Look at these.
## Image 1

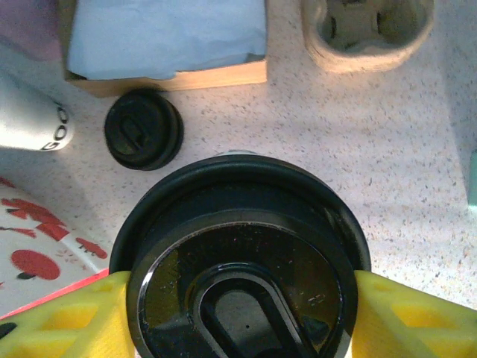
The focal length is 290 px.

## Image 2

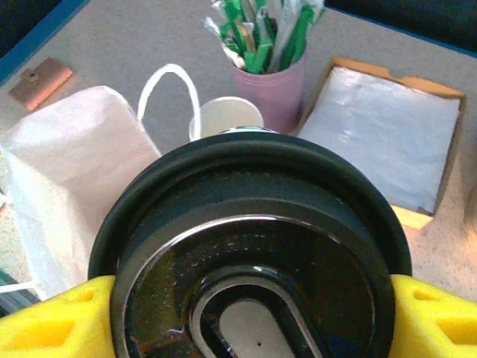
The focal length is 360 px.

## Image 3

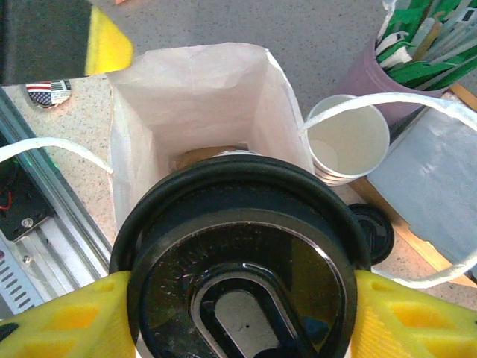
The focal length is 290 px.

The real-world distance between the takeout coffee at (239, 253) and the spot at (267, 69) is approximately 162 mm.
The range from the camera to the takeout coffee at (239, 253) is 80 mm.
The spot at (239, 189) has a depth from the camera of 84 mm.
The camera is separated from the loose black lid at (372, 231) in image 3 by 405 mm.
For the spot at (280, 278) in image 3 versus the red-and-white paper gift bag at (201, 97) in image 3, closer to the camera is the spot at (280, 278) in image 3.
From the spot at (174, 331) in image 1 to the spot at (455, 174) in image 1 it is 336 mm.
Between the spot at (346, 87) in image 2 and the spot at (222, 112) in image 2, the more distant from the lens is the spot at (346, 87) in image 2.
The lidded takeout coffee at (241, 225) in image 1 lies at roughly 77 mm from the camera.
